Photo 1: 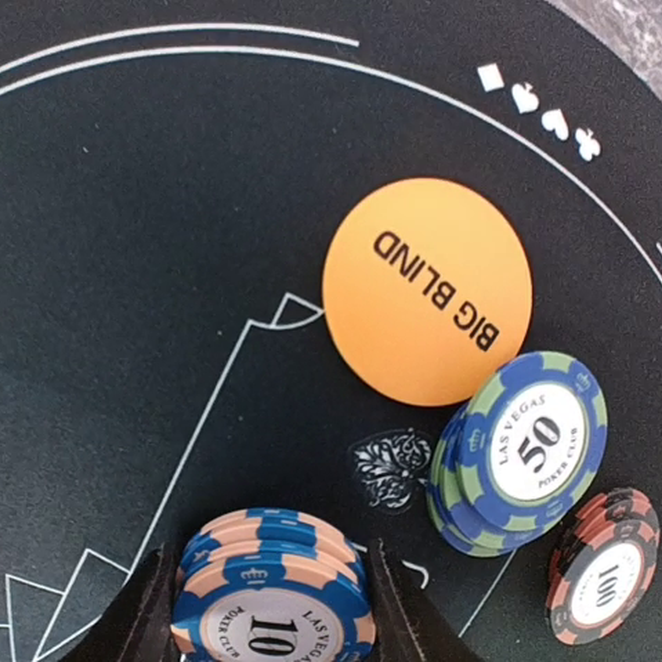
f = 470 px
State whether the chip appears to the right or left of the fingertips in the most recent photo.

right

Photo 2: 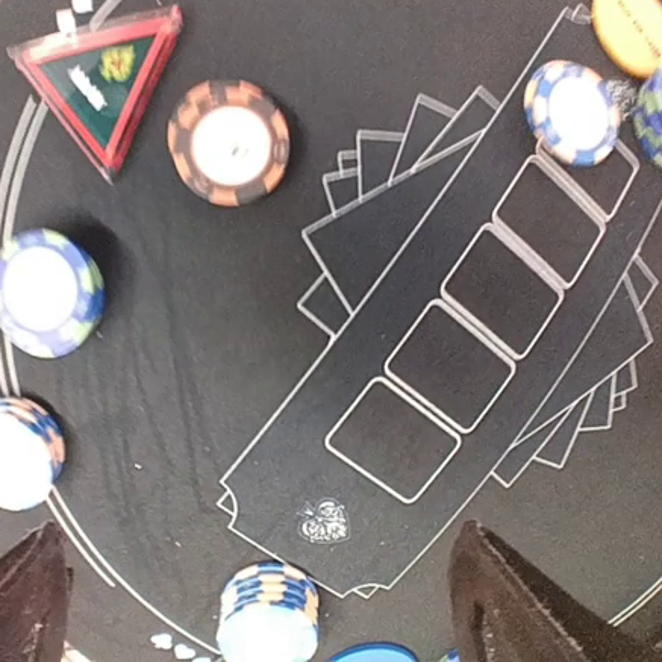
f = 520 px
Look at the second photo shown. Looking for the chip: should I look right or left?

left

